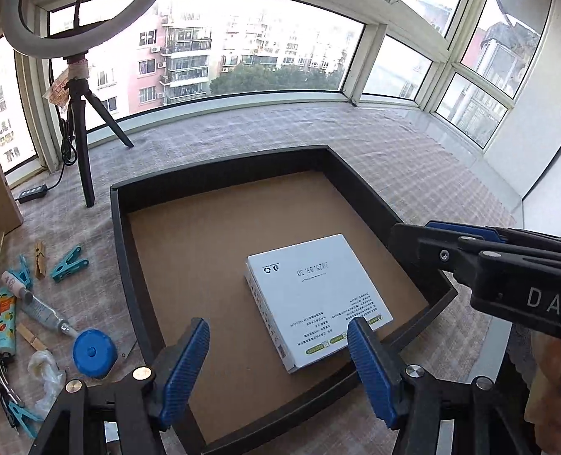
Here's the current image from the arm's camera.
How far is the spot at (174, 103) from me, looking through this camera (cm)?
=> About 50.2cm
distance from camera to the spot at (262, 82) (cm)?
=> About 60.2cm
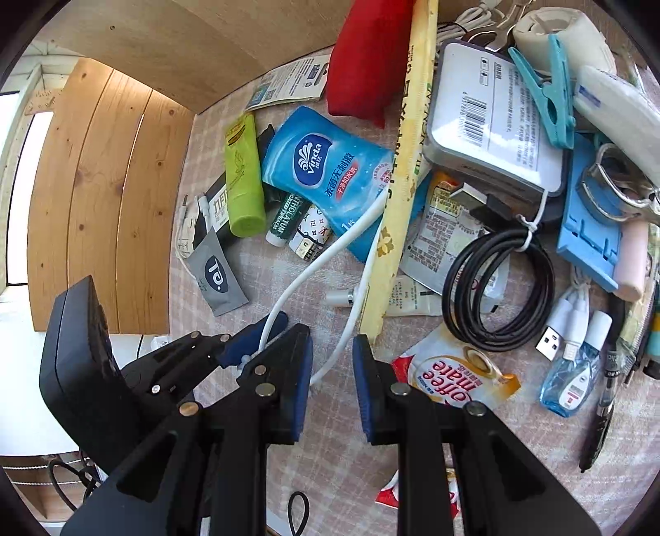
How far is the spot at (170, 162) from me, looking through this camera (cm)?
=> About 29.7cm
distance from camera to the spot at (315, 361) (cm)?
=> About 17.3cm
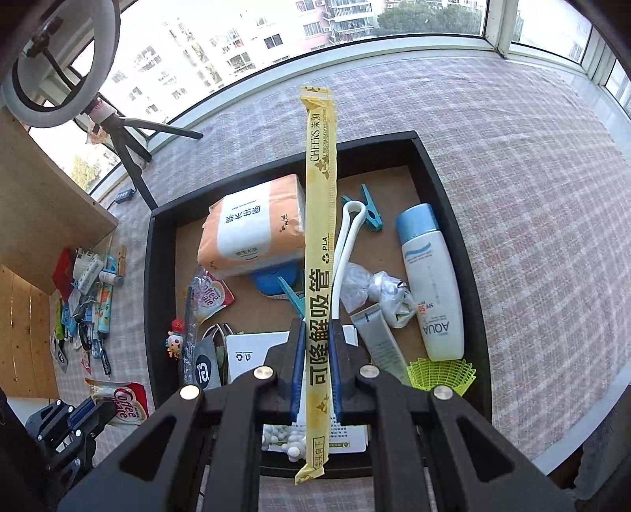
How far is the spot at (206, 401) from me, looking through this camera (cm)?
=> About 6.6cm
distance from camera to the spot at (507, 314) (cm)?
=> About 19.2cm
